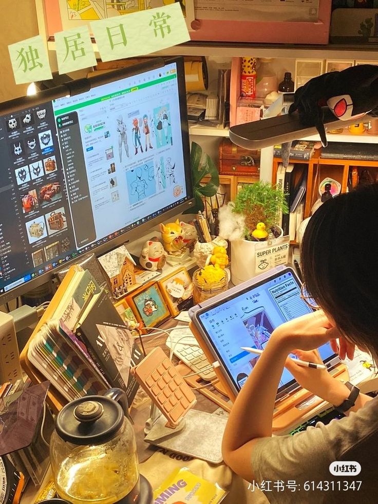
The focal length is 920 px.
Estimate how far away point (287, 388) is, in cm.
168.4
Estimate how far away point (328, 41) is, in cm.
171.6
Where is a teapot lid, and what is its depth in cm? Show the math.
Location: (89, 420)
Edges: (55, 427), (123, 413)
Size in pixels = sqrt((123 - 55)^2 + (427 - 413)^2) = 69 px
Actual size ≈ 10.3 cm
Distance from the camera = focal length * actual size / size in pixels = 920 * 10.3 / 69 = 137.3 cm
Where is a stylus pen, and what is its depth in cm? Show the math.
Location: (296, 361)
Edges: (240, 347), (325, 368)
Size in pixels = sqrt((325 - 240)^2 + (368 - 347)^2) = 88 px
Actual size ≈ 15.7 cm
Distance from the camera = focal length * actual size / size in pixels = 920 * 15.7 / 88 = 164.1 cm
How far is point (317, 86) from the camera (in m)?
1.457
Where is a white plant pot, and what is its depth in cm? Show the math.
Location: (246, 258)
Edges: (231, 281), (282, 233)
Size in pixels = sqrt((282 - 231)^2 + (281 - 233)^2) = 70 px
Actual size ≈ 15.1 cm
Distance from the camera = focal length * actual size / size in pixels = 920 * 15.1 / 70 = 198.5 cm
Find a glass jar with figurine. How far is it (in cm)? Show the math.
Location: (211, 276)
Edges: (197, 304), (225, 248)
Size in pixels = sqrt((225 - 197)^2 + (304 - 248)^2) = 63 px
Actual size ≈ 12.8 cm
Distance from the camera = focal length * actual size / size in pixels = 920 * 12.8 / 63 = 186.9 cm
